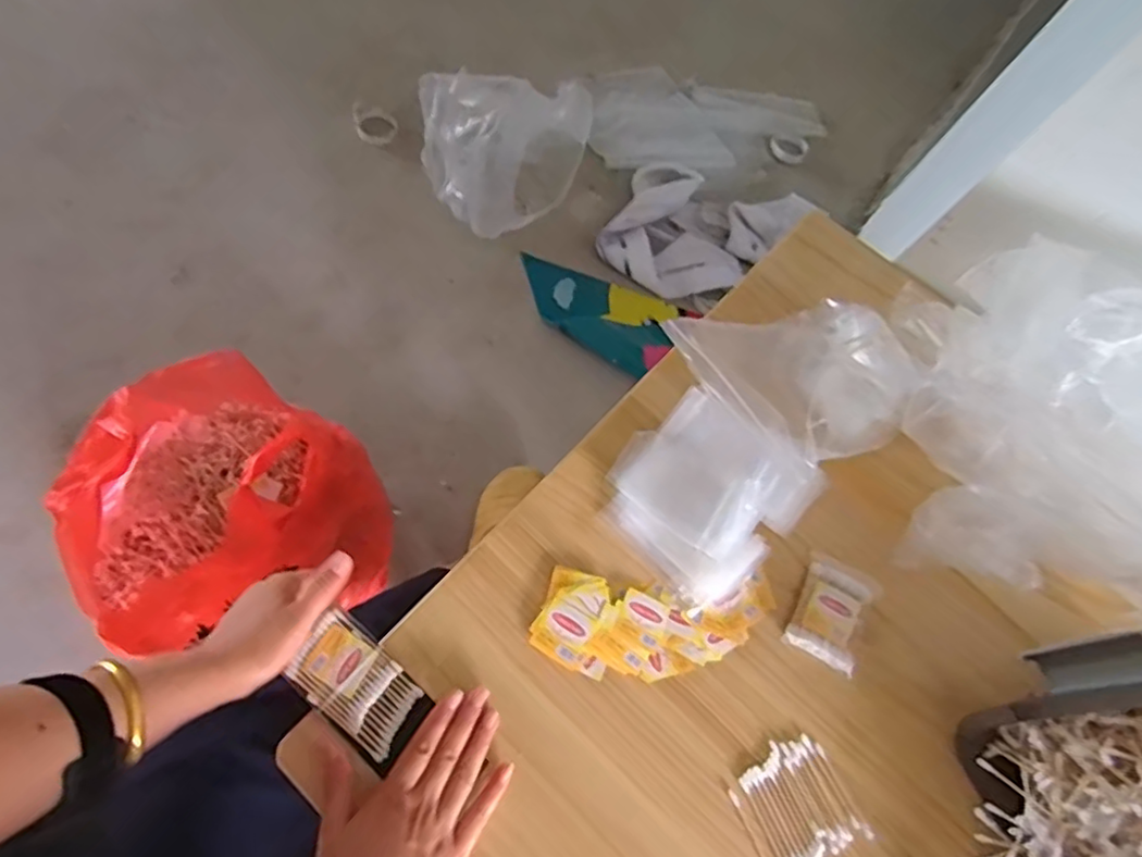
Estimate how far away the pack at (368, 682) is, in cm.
51.4
